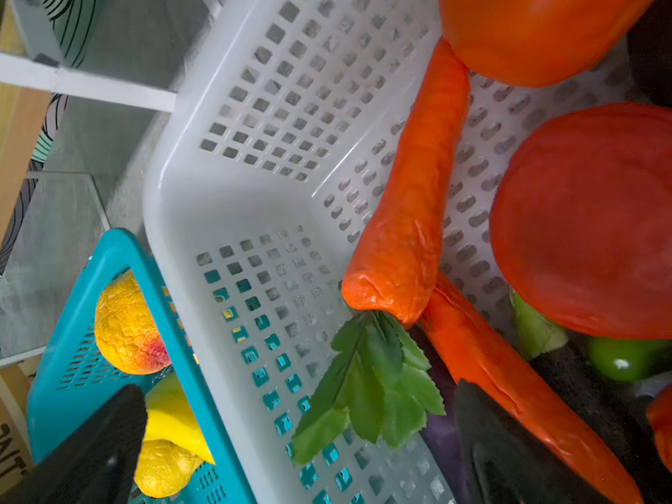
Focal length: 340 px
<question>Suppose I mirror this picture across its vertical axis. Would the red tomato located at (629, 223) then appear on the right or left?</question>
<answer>left</answer>
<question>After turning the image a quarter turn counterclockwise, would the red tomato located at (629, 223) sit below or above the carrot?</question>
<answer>above</answer>
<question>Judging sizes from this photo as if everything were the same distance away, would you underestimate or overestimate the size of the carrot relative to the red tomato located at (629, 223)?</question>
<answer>underestimate</answer>
